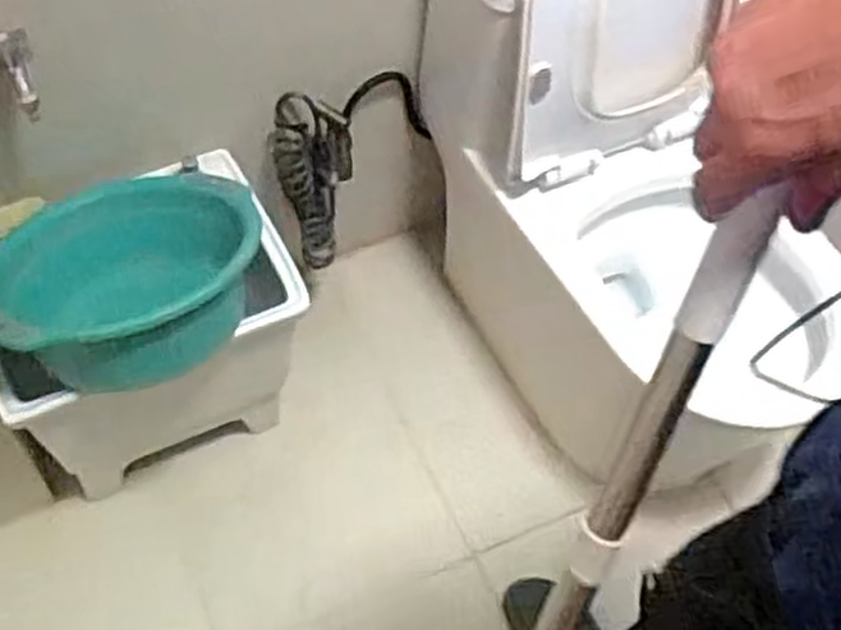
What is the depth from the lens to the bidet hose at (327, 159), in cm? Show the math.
Edges: (278, 97), (331, 263)
Real size parallel to the image plane ≈ 27.2 cm
Size in pixels = sqrt((331 - 278)^2 + (263 - 97)^2) = 174 px
Focal length ≈ 920 px
Distance = focal length * real size / size in pixels = 920 * 27.2 / 174 = 143.8 cm
